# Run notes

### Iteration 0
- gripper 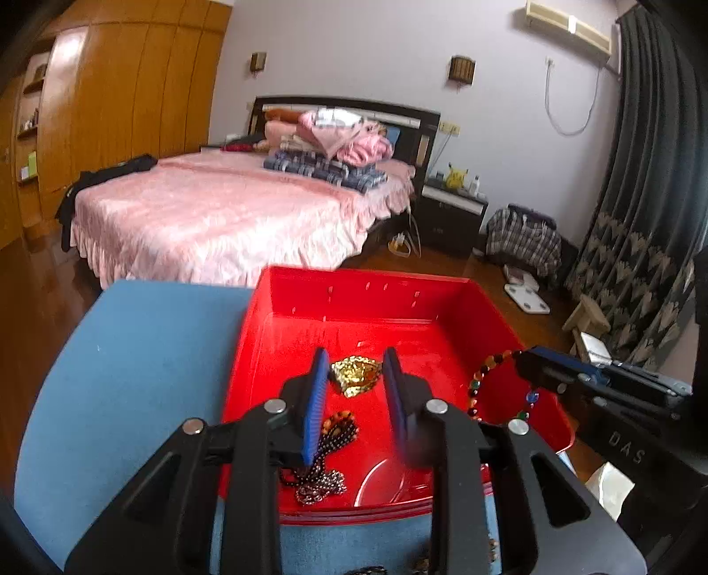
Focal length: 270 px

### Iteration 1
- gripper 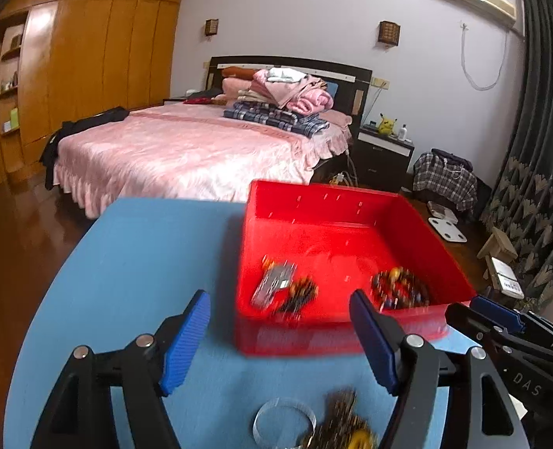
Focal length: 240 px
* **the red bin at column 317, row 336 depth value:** 173 millimetres
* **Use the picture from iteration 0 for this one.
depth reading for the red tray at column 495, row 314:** 264 millimetres
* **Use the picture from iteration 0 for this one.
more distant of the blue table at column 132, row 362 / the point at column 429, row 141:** the point at column 429, row 141
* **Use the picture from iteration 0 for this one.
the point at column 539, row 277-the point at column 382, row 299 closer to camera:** the point at column 382, row 299
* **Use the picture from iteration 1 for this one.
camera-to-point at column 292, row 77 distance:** 1165 millimetres
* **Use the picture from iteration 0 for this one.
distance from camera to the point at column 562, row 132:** 1447 millimetres
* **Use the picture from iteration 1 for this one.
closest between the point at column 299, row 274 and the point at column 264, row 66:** the point at column 299, row 274
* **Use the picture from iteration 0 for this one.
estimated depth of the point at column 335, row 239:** 1040 millimetres
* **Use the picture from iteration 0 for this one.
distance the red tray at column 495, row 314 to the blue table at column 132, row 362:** 386 millimetres
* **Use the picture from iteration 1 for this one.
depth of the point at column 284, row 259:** 308 millimetres
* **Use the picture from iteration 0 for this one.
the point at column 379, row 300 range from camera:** 312 millimetres
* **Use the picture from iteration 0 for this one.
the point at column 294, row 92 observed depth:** 2165 millimetres
